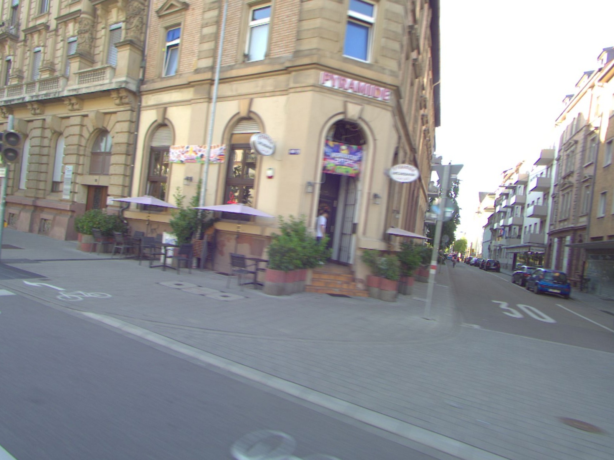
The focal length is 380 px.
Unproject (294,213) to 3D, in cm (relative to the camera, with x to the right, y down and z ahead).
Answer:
(-37, -45, 1097)

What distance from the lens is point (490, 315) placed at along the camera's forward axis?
12.0 metres

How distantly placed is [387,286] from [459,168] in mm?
3656

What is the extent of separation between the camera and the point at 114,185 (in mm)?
15054

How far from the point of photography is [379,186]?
38.8ft

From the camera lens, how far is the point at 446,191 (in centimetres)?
941

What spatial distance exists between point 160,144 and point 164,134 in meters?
0.39

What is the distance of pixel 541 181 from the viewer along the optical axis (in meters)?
39.5

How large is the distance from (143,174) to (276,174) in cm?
625

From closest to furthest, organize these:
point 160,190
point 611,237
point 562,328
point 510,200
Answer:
point 562,328 → point 160,190 → point 611,237 → point 510,200

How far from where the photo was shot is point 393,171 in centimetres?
1306

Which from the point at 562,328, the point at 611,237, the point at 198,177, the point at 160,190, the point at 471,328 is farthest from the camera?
the point at 611,237

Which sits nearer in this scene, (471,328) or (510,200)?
(471,328)

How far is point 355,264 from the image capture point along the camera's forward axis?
11.6 metres

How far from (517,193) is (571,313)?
1930 inches

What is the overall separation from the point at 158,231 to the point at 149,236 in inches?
19.8

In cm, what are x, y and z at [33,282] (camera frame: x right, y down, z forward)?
(-563, 104, 748)

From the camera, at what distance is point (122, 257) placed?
1316 centimetres

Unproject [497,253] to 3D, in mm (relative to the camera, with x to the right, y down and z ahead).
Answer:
(34784, 4172, 71481)

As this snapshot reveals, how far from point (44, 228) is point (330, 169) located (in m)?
15.1

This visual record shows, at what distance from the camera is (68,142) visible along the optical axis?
17.0 metres

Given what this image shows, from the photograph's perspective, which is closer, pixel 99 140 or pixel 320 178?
pixel 320 178

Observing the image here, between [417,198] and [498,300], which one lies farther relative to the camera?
[417,198]
